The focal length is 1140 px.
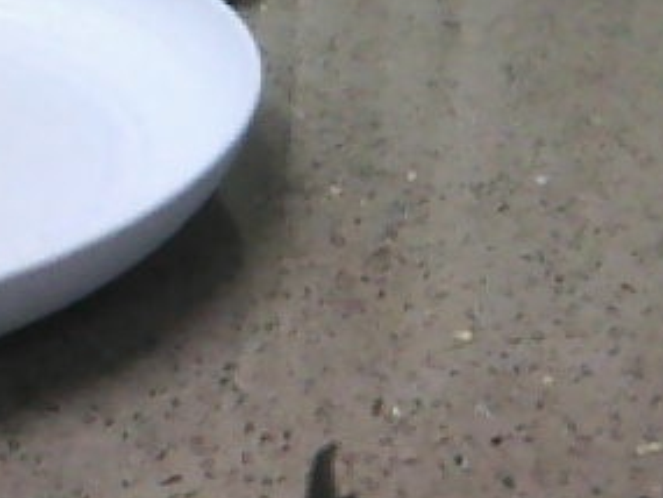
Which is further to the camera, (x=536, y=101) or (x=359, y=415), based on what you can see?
(x=536, y=101)

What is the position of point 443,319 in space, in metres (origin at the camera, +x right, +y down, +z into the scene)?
(0.024, 0.015, 0.249)

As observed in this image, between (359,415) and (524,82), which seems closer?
(359,415)

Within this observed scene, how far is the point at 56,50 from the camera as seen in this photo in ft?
1.11

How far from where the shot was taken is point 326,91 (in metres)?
0.35

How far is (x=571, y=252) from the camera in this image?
27.7 cm

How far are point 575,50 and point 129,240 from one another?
0.715 feet

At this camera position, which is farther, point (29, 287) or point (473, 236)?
point (473, 236)

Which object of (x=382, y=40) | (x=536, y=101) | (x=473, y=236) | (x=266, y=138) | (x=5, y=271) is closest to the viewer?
(x=5, y=271)

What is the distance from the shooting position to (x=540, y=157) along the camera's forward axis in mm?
320

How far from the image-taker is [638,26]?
411 millimetres

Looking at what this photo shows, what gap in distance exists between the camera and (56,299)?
217 mm

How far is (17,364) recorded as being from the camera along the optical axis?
0.23 metres

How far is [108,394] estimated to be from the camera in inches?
8.65

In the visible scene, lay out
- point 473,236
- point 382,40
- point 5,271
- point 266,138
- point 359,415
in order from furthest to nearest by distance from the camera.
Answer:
point 382,40 > point 266,138 > point 473,236 > point 359,415 > point 5,271

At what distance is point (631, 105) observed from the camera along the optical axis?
1.160 feet

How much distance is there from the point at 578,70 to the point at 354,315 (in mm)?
162

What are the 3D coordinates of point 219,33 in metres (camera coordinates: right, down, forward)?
(-0.030, -0.057, 0.305)

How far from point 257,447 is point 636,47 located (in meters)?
0.24

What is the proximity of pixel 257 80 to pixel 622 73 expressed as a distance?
5.99 inches

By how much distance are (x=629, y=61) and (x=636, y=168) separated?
7.8 centimetres

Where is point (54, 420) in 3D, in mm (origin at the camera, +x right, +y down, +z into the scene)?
(-52, 32, 213)

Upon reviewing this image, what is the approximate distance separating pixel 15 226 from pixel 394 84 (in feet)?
0.46
